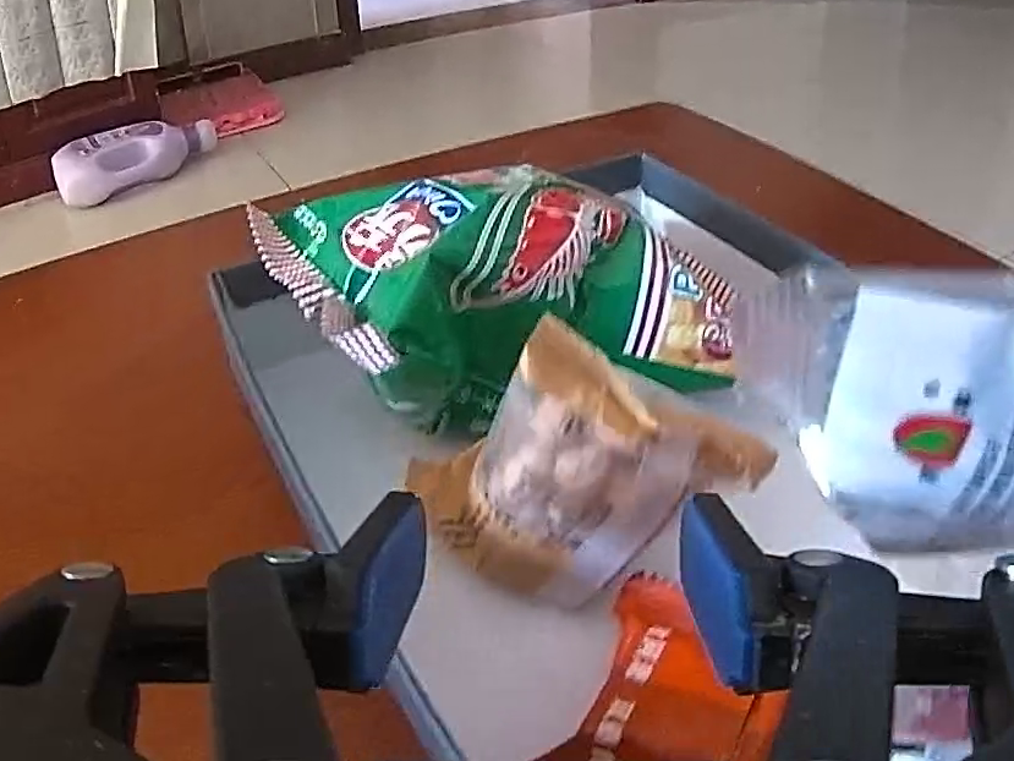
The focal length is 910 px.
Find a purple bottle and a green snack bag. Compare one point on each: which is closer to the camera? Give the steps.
Purple bottle: pixel (129, 158), depth ≈ 150.5 cm
Green snack bag: pixel (483, 280), depth ≈ 22.2 cm
Depths: 22.2 < 150.5
Closer: green snack bag
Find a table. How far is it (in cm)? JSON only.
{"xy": [6, 416], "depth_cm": 27.5}
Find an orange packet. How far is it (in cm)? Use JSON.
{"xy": [656, 695], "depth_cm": 16.1}
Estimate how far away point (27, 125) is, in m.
1.502
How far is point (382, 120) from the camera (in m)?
1.792
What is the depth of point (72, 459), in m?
0.257
